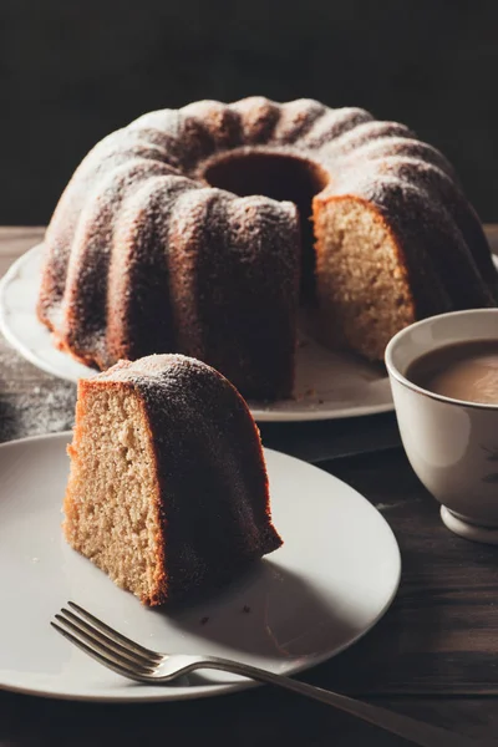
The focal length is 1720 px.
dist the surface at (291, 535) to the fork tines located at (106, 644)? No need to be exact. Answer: 0.10 meters
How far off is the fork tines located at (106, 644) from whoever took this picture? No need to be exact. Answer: 0.61 meters
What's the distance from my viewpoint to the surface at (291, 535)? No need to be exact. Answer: 0.68 meters
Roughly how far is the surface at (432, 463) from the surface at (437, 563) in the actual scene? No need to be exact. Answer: 0.04 meters
